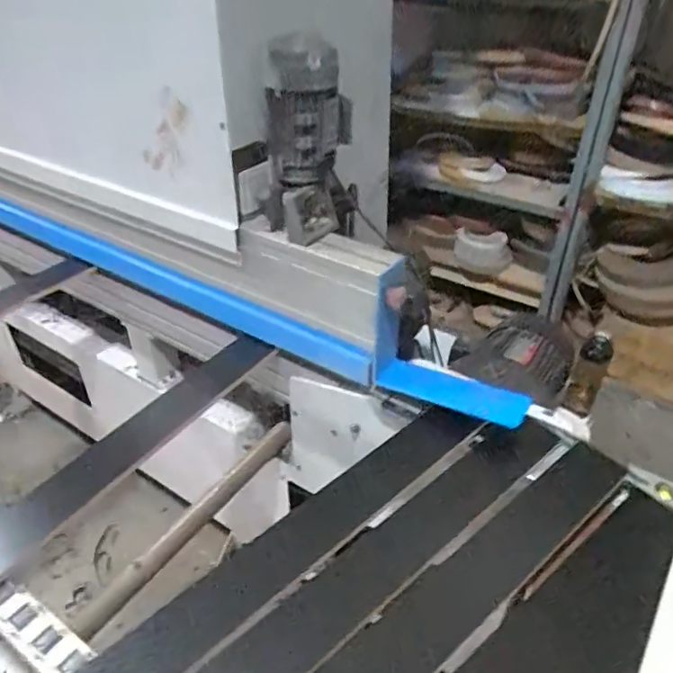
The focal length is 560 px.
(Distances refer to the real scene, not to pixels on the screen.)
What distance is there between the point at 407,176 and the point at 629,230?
90.6 centimetres

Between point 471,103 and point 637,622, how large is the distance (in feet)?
6.372

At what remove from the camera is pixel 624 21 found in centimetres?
155.8

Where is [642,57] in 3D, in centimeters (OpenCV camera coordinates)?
(102.1, -93.1, 187.3)

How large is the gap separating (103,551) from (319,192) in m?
1.308

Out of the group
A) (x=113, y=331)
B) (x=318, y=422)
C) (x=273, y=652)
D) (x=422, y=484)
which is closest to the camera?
(x=273, y=652)

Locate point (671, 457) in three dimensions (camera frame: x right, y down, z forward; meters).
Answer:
(1.124, 0.406, 1.884)

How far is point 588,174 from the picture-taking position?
1.907 metres

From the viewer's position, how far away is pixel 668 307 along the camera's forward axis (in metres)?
2.083

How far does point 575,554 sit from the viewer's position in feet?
2.537

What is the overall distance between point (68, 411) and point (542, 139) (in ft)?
6.454

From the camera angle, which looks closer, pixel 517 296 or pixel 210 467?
pixel 210 467

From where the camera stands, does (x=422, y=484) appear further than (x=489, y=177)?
No

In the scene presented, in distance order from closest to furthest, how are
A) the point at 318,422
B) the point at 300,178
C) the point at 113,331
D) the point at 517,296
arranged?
the point at 300,178, the point at 318,422, the point at 113,331, the point at 517,296

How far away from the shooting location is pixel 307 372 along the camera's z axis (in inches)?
42.13

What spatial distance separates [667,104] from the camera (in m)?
1.889

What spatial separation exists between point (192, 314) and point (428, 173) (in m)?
1.517

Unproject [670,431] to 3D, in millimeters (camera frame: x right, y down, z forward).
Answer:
(1180, 335, 1984)

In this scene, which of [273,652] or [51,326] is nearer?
[273,652]

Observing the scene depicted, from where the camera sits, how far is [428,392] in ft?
3.197

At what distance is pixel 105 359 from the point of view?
153.7 centimetres

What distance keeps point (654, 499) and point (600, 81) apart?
136.2 centimetres

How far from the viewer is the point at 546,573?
29.24 inches
